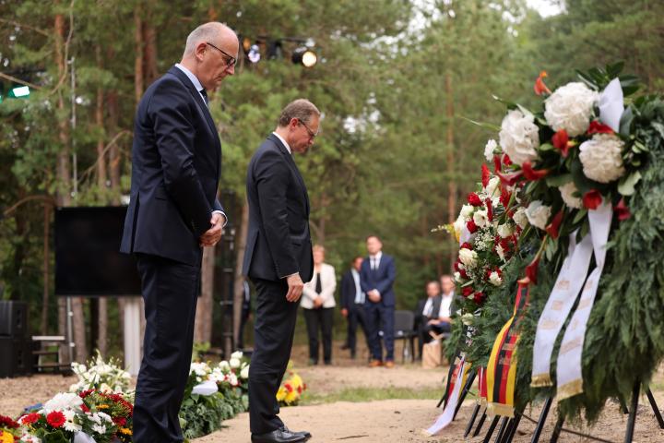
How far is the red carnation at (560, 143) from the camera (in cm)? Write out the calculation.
Endpoints: (563, 129), (563, 156)
Physical size: about 10.6 cm
Size in the image = 156 - 129 = 27 px
Focal length: about 960 px
Distance from the camera = focal length * physical size / size in the image = 960 * 10.6 / 27 = 376.9 cm
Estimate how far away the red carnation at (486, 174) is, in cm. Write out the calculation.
Endpoints: (485, 164), (485, 187)
Physical size: about 14.5 cm
Size in the image = 187 - 164 = 23 px
Distance from the camera = focal length * physical size / size in the image = 960 * 14.5 / 23 = 605.2 cm
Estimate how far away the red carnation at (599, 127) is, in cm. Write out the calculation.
Endpoints: (587, 131), (613, 130)
Physical size: about 10.3 cm
Size in the image = sqrt((613 - 587)^2 + (131 - 130)^2) = 26 px
Distance from the camera = focal length * physical size / size in the image = 960 * 10.3 / 26 = 380.3 cm
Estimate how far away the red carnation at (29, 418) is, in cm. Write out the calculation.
Endpoints: (19, 419), (40, 416)
Physical size: about 11.3 cm
Size in the image = sqrt((40 - 19)^2 + (419 - 416)^2) = 21 px
Distance from the camera = focal length * physical size / size in the image = 960 * 11.3 / 21 = 516.6 cm
